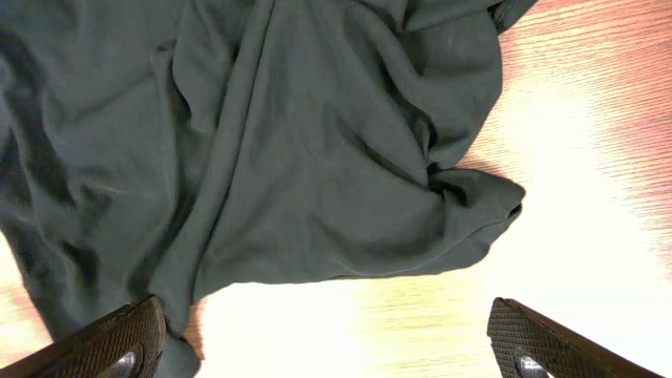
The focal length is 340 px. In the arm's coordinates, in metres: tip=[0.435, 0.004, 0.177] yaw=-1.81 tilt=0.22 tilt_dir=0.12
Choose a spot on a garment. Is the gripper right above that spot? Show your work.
Garment: pixel (238, 134)
Going straight down, the gripper lands at: (352, 180)
Error right in the picture ≈ -0.093 m
Error up in the picture ≈ 0.036 m
Picture right, in the arm's axes = (cos(yaw), sin(yaw)) = (cos(-1.81), sin(-1.81)) = (-0.237, -0.972)
Picture up, in the arm's axes = (-sin(yaw), cos(yaw)) = (0.972, -0.237)
Move = error right × picture right + error up × picture up = -0.093 × (-0.237, -0.972) + 0.036 × (0.972, -0.237) = (0.057, 0.082) m
Goal = tip + move = (0.435, 0.004) + (0.057, 0.082) = (0.492, 0.086) m
Length of the move = √(0.057² + 0.082²) = 0.100 m
Lined up (within 0.02 m)? 0.100 ≥ 0.02, so no
